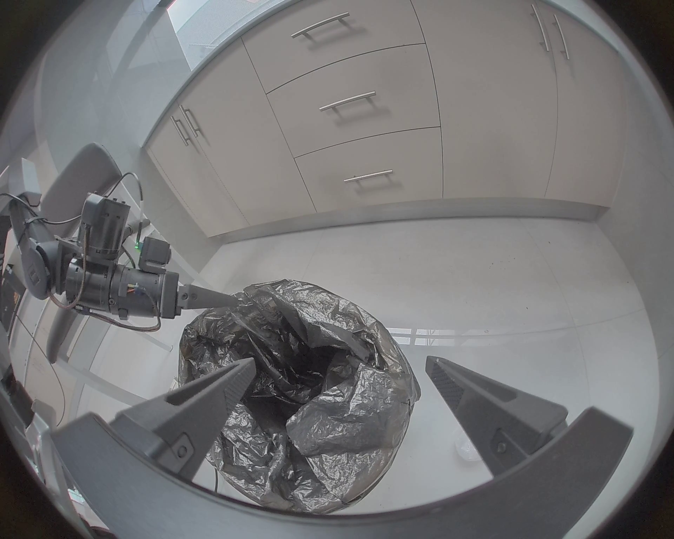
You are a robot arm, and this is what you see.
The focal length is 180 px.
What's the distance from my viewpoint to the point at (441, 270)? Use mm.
about 473 millimeters
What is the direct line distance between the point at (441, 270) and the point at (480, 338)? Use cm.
about 21.3 centimeters
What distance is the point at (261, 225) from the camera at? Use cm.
about 88.4 centimeters
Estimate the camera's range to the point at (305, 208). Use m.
about 0.686 meters
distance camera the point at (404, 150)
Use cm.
about 43.7 centimeters
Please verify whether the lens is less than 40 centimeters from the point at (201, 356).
yes
